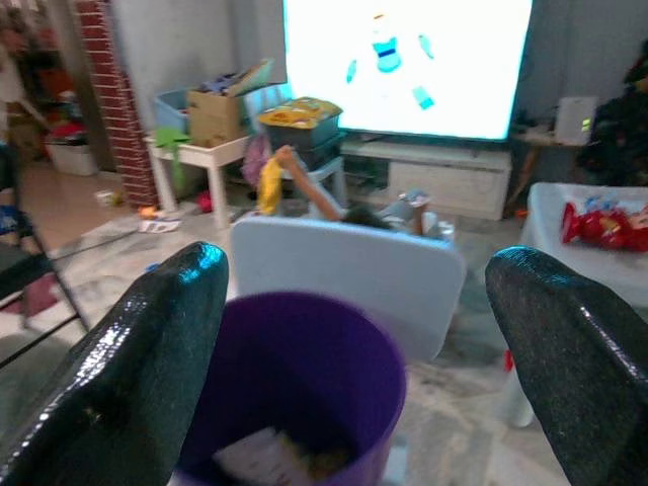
### Let me know the depth of the spot at pixel (267, 464).
22.0 inches

### Which is the far one, the spot at pixel (608, 414) or the spot at pixel (626, 247)?
the spot at pixel (626, 247)

### Depth check: is the spot at pixel (514, 334) in front of the spot at pixel (250, 446) from the camera's point of view?
yes

### Could you estimate how far the spot at pixel (582, 288) is from the camera?
2.9 inches

### what is distance of the spot at pixel (159, 360) to the camera
2.5 inches

